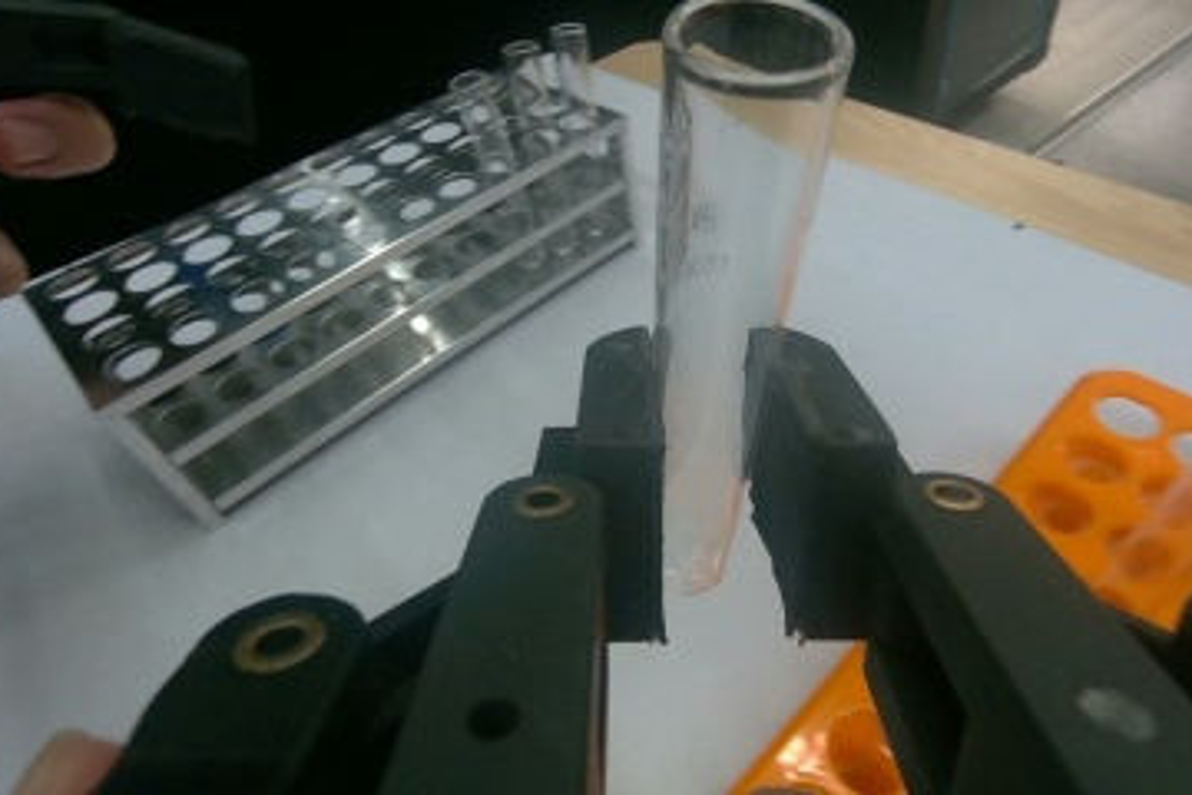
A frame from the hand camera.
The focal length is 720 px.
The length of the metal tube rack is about 230 mm.
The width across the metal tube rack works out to 115 mm.
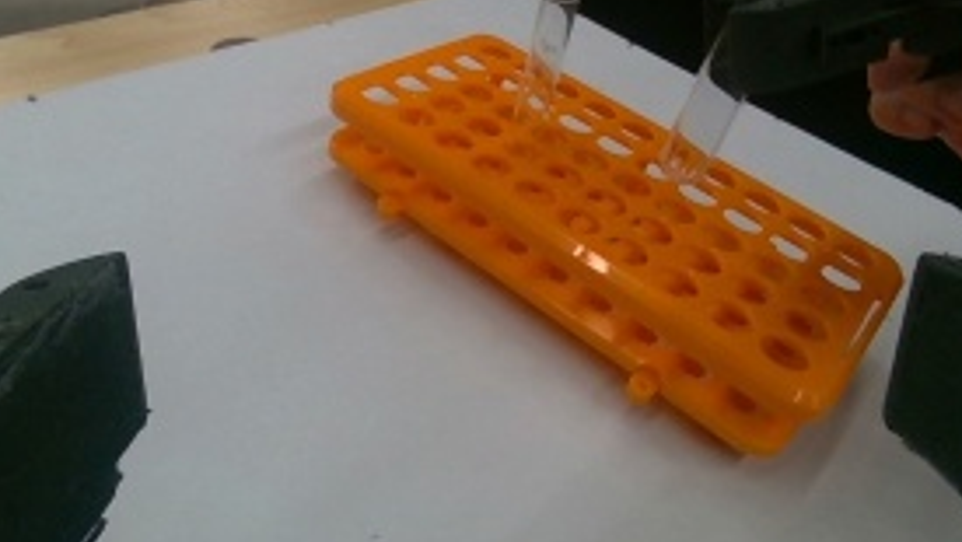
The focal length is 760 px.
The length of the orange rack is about 242 mm.
